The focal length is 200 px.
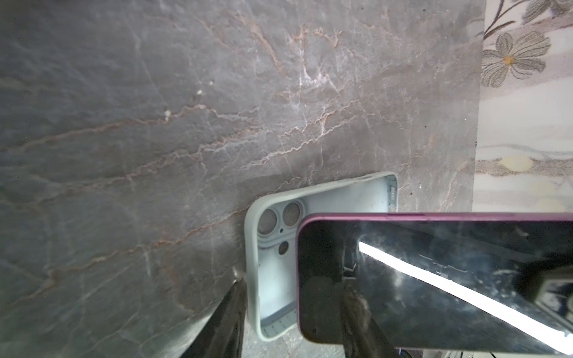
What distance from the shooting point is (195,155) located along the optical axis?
0.087 meters

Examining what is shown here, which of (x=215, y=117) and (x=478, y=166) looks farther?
(x=478, y=166)

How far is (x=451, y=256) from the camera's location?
9.8cm

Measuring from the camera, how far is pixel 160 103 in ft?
0.256

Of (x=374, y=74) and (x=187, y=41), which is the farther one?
(x=374, y=74)

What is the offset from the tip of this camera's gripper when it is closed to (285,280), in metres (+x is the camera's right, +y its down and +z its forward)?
(-0.004, 0.008, 0.028)

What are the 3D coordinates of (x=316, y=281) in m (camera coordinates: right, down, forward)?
(0.012, 0.051, 0.105)

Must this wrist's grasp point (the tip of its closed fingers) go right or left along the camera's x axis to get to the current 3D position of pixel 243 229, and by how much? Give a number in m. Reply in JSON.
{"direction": "left", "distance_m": 0.025}

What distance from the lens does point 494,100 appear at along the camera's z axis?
1.465 ft

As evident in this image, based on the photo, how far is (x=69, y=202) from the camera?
65 mm

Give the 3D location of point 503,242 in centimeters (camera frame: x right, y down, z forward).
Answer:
(10.0, 2.9, 9.5)

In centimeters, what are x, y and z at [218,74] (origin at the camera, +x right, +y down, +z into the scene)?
(-3.4, -4.3, 9.1)

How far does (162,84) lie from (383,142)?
0.170 m

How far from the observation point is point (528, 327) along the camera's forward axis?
101 millimetres

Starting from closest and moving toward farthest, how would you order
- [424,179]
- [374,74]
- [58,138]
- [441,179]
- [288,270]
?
[58,138] → [288,270] → [374,74] → [424,179] → [441,179]

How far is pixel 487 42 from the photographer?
446 millimetres

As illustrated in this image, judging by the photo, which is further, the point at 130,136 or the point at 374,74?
the point at 374,74

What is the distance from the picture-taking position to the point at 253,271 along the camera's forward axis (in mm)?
104

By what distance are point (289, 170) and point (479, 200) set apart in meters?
0.581

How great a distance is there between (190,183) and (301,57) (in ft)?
0.297

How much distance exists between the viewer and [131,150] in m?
0.074

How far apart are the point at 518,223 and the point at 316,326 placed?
10.8 cm

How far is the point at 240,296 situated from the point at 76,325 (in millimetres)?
54

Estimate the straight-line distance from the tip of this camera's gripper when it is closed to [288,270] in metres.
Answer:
0.029

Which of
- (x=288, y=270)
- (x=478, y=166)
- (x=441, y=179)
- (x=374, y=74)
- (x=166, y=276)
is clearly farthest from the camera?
(x=478, y=166)

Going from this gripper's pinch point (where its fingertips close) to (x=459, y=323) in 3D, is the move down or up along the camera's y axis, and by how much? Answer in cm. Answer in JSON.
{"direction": "down", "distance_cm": 2.0}

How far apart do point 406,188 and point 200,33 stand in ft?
0.728
